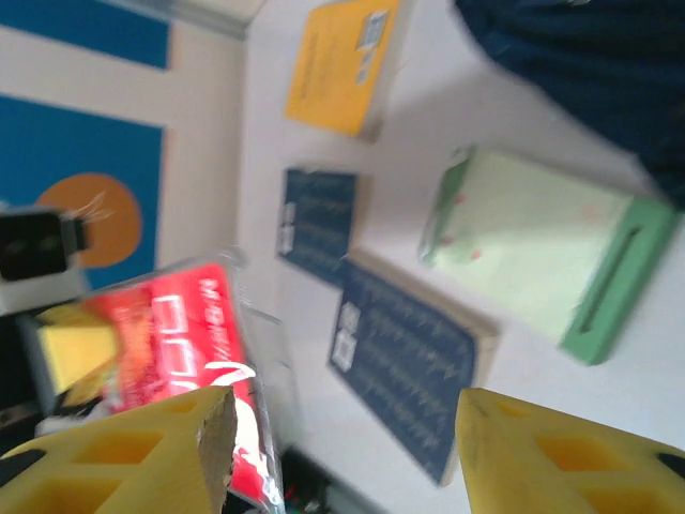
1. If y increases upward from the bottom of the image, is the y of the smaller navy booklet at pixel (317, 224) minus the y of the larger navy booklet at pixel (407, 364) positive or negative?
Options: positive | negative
positive
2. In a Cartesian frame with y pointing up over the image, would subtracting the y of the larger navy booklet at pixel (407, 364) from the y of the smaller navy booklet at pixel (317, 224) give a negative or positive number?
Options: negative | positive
positive
